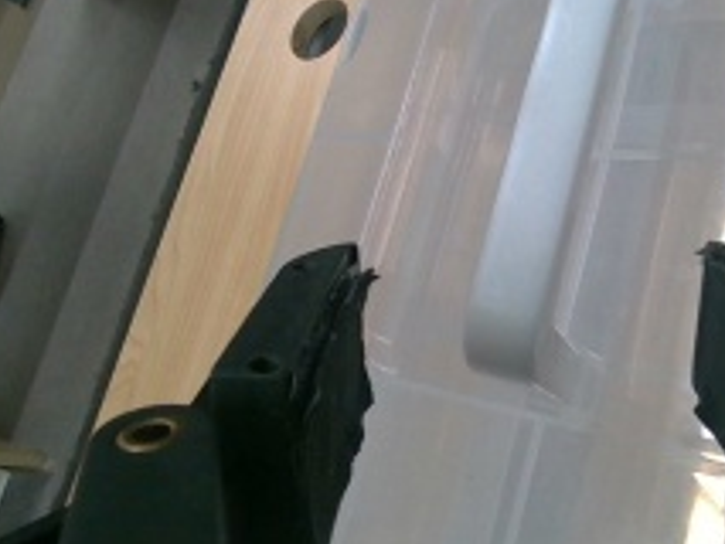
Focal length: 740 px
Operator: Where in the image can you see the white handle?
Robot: column 553, row 137
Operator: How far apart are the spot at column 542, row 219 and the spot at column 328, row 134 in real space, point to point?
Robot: 37.4 centimeters
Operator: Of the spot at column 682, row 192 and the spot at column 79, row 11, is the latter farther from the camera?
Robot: yes
